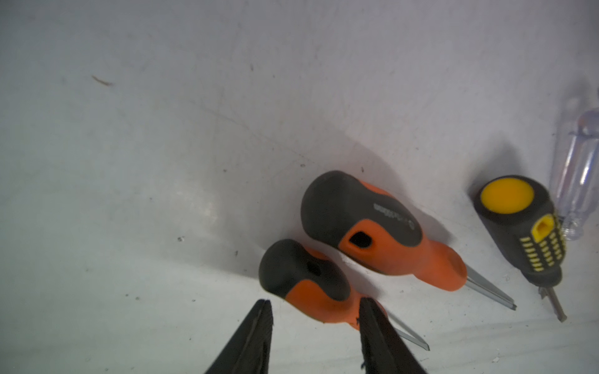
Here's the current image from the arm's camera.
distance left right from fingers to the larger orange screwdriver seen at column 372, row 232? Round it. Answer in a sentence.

The horizontal offset in the image from the tool tip to the larger orange screwdriver seen at column 372, row 232 is 1 in to the right.

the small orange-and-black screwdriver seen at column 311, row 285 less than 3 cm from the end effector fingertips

yes

